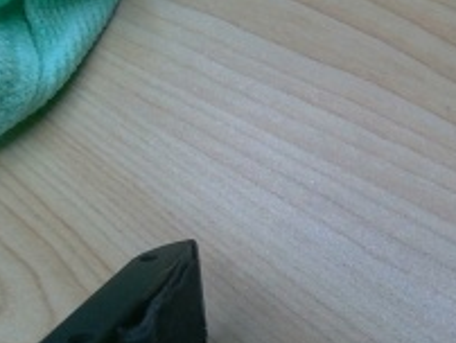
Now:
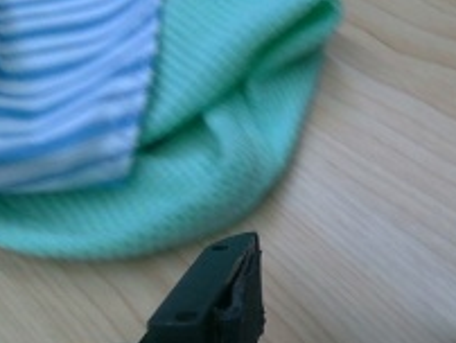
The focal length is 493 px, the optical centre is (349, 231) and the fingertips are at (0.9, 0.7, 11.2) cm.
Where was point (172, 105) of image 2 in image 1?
out of view
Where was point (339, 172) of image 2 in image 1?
[126, 92]
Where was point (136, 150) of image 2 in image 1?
out of view
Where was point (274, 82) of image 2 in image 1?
[60, 6]
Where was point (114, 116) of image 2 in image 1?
out of view
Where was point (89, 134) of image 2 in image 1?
out of view
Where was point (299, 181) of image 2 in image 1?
[81, 103]
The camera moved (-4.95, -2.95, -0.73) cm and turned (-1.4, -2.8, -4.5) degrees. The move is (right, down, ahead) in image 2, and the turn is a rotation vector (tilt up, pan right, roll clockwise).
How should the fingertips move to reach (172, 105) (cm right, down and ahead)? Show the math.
Match in image 1: out of view, so can't triangulate
Estimated depth ≈ 13.8 cm
Right of the camera = (x − centre x) × depth ÷ focal length = (172 − 349) × 13.8 ÷ 493 = -5.0 cm
Down from the camera = (y − centre y) × depth ÷ focal length = (105 − 231) × 13.8 ÷ 493 = -3.5 cm
From the fingertips = (right, down, depth) − fingertips = (-5.0, -3.5, 13.8) − (0.9, 0.7, 11.2) = (-5.9, -4.2, 2.6) cm
Is that point where the fingertips would close? no
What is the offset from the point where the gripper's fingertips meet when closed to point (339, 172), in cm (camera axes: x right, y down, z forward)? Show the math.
Match in image 1: (126, 92)
Lens distortion: small
Corrected for the turn = (126, 92) rotated by (1.4, 2.8, 4.5) degrees = (165, 66)
Parallax in x = 165 − 339 = -174 px
Pixels from centre = 165 − 349 = -184 px
Depth = (focal length × move right − pixels from centre × move ahead) ÷ parallax = (493 × (-4.95) − (-184) × (-0.73)) ÷ (-174) = (-2440.35 − 134.32) ÷ (-174) = -2574.67 ÷ (-174) = 14.8 cm
Right of the camera = (x − centre x) × depth ÷ focal length = (339 − 349) × 14.8 ÷ 493 = -0.3 cm
Down from the camera = (y − centre y) × depth ÷ focal length = (172 − 231) × 14.8 ÷ 493 = -1.8 cm
From the fingertips = (right, down, depth) − fingertips = (-0.3, -1.8, 14.8) − (0.9, 0.7, 11.2) = (-1.2, -2.5, 3.6) cm
Is that point where the fingertips would close? no
